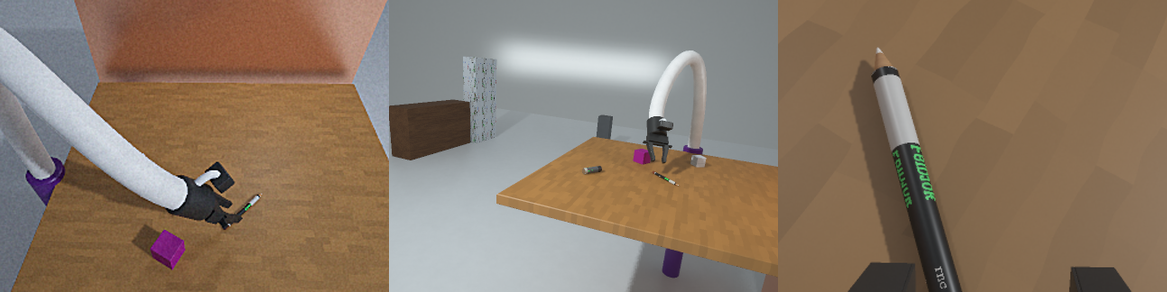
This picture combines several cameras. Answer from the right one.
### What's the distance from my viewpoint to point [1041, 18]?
about 21.6 centimeters

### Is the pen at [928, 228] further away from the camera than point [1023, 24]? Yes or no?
no

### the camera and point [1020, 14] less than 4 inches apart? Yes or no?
no

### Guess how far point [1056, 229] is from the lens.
about 17.3 centimeters

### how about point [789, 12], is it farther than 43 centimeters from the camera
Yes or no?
no

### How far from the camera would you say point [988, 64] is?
about 20.2 centimeters

